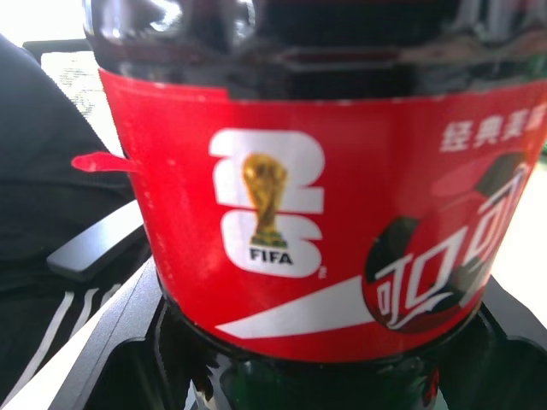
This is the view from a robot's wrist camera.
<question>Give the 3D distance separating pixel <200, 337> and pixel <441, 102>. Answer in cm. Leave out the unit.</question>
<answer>5.4</answer>
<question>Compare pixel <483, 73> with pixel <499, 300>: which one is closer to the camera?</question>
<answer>pixel <483, 73></answer>
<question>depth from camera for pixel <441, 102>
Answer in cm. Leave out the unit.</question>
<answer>4.2</answer>
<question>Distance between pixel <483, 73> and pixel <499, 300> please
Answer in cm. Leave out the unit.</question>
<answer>4.6</answer>
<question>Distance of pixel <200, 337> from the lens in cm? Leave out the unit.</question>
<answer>6.1</answer>
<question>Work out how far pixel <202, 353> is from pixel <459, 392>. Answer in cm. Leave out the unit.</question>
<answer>5.3</answer>
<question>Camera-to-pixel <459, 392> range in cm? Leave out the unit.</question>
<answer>6.9</answer>
